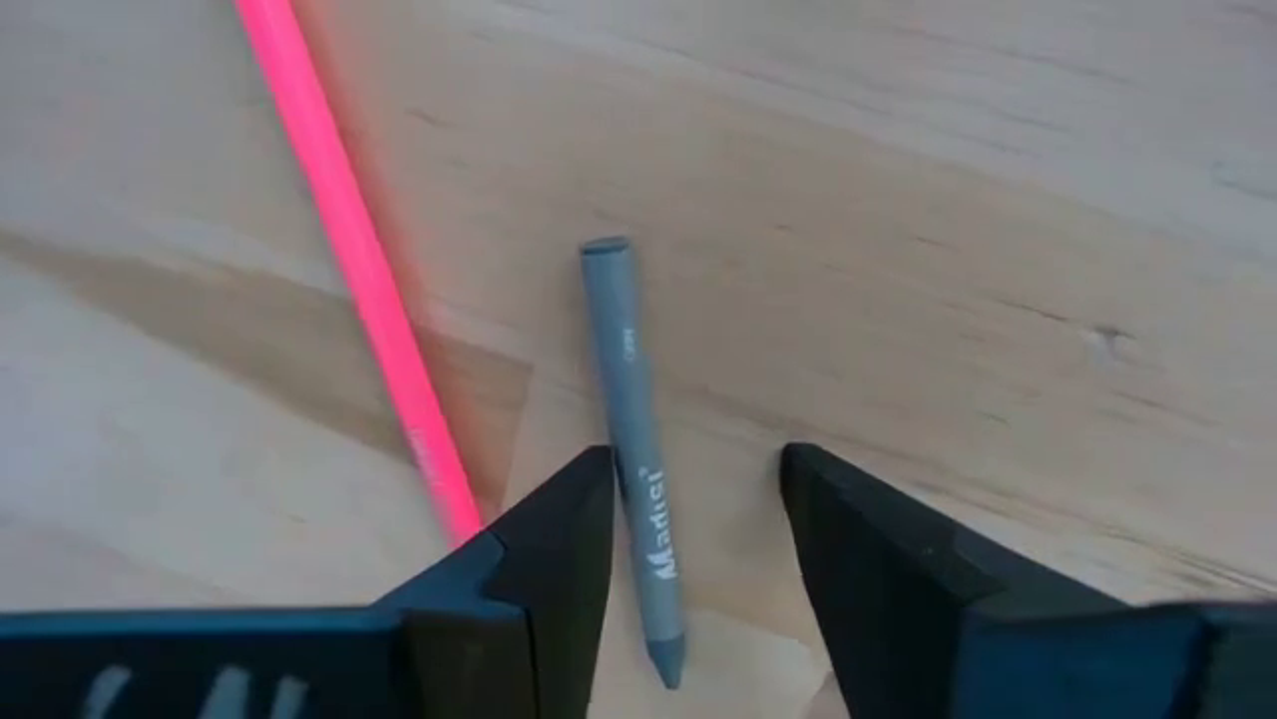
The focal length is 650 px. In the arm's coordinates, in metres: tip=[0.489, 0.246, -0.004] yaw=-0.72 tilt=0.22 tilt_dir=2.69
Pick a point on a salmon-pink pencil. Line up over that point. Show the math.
Salmon-pink pencil: pixel (396, 360)
Where the gripper would land: (714, 471)
Offset right in the image: about -0.049 m
Offset up in the image: about 0.021 m
Image right, in the arm's axes = (cos(yaw), sin(yaw)) = (cos(-0.72), sin(-0.72)) = (0.752, -0.659)
Image up, in the arm's axes = (-sin(yaw), cos(yaw)) = (0.659, 0.752)
Move = offset right * image right + offset up * image up = -0.049 * (0.752, -0.659) + 0.021 * (0.659, 0.752) = (-0.023, 0.048) m
New position = tip + move = (0.489, 0.246) + (-0.023, 0.048) = (0.466, 0.294) m
Distance to move = sqrt((-0.023)^2 + 0.048^2) = 0.053 m
Lined up before the move (within 0.02 m)? 0.053 >= 0.02, so no
